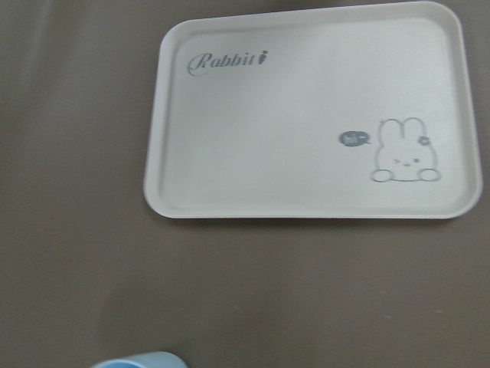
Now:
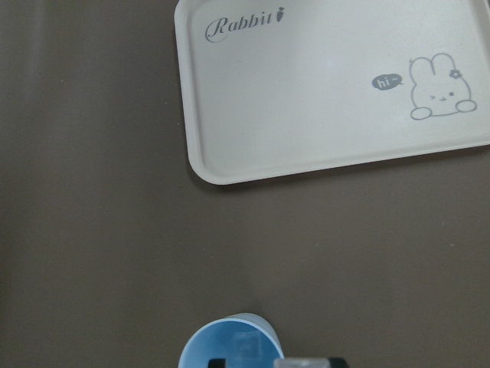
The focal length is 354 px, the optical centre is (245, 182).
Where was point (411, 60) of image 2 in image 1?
[382, 121]
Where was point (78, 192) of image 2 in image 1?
[38, 202]
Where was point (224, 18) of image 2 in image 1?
[209, 54]
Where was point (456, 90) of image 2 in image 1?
[422, 158]
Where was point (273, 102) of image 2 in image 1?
[239, 142]
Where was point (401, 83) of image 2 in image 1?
[368, 142]
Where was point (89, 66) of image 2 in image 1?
[75, 81]
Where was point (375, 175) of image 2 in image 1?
[326, 232]
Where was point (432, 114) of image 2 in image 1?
[393, 178]
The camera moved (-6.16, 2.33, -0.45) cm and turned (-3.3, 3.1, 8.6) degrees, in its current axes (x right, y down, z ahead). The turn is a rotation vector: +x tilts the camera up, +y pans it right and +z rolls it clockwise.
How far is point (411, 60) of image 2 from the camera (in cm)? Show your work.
Match in image 1: (382, 121)
Lens distortion: small
Without the rotation = (382, 121) rotated by (3.3, -3.1, -8.6) degrees = (350, 83)
Disparity in x = 350 − 411 = -61 px
Pixels from centre = 350 − 245 = 105 px
Depth = (focal length × move right − pixels from centre × move ahead) ÷ disparity = (354 × (-6.16) − 105 × (-0.45)) ÷ (-61) = (-2180.64 − (-47.25)) ÷ (-61) = -2133.39 ÷ (-61) = 35.0 cm
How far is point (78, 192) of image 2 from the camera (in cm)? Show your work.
Match in image 1: (38, 202)
Lens distortion: small
Without the rotation = (38, 202) rotated by (3.3, -3.1, -8.6) degrees = (16, 215)
Disparity in x = 16 − 78 = -62 px
Pixels from centre = 16 − 245 = -229 px
Depth = (focal length × move right − pixels from centre × move ahead) ÷ disparity = (354 × (-6.16) − (-229) × (-0.45)) ÷ (-62) = (-2180.64 − 103.05) ÷ (-62) = -2283.69 ÷ (-62) = 36.8 cm
